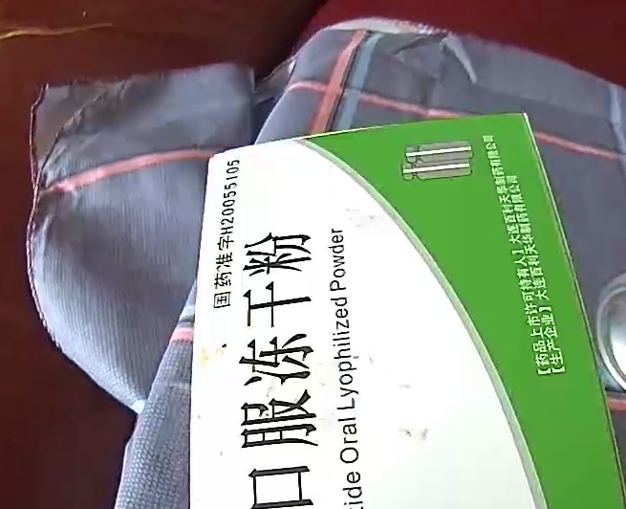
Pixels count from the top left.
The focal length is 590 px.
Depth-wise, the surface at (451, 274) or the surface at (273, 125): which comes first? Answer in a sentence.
Looking at the surface at (451, 274) and the surface at (273, 125), what sits nearer the lens is the surface at (451, 274).
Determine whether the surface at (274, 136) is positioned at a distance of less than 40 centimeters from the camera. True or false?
true
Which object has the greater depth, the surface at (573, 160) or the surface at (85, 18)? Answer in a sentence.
Looking at the surface at (573, 160) and the surface at (85, 18), the one further back is the surface at (85, 18).
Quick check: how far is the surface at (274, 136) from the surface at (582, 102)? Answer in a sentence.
A straight line from the surface at (274, 136) to the surface at (582, 102) would be 19.8 centimeters long.
